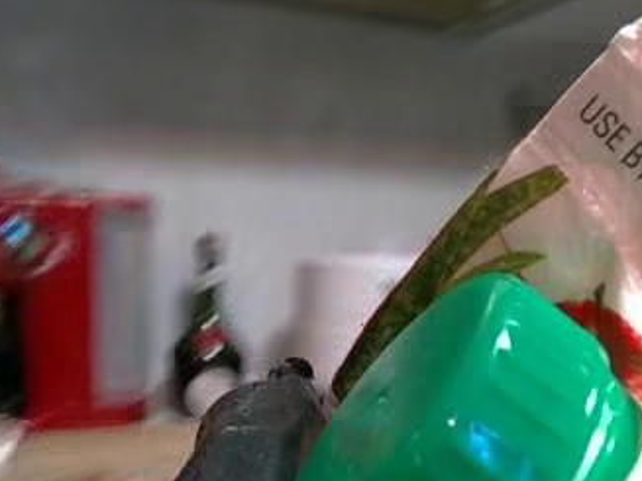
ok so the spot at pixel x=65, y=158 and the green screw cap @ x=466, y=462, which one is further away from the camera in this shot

spot at pixel x=65, y=158

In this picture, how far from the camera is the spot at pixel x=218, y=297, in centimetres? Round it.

102

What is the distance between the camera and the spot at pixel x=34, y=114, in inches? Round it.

40

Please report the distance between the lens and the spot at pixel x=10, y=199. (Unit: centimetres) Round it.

82

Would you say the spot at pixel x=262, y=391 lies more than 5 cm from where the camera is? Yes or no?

Yes.

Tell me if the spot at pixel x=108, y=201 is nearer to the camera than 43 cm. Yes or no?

No.

